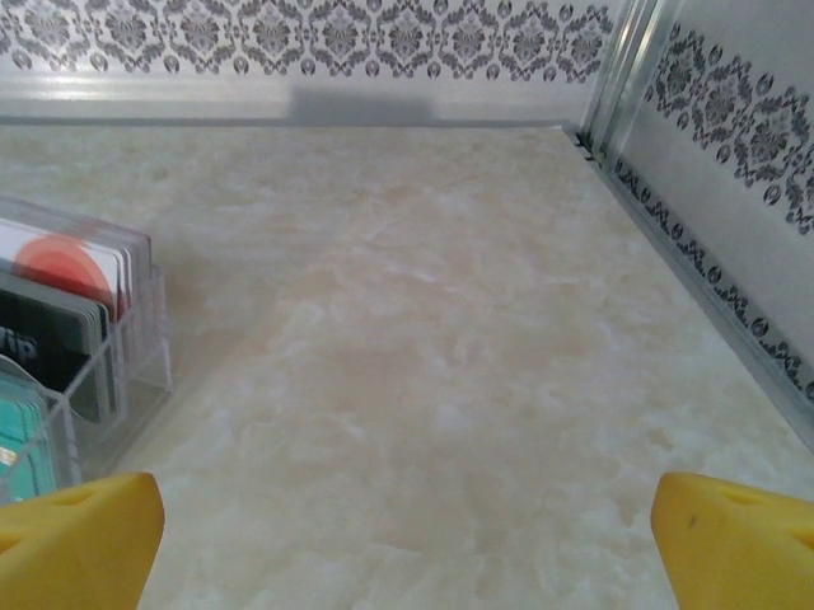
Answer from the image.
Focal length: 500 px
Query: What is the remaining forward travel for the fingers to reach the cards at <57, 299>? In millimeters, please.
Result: 114 millimeters
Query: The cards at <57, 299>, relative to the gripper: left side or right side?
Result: Left
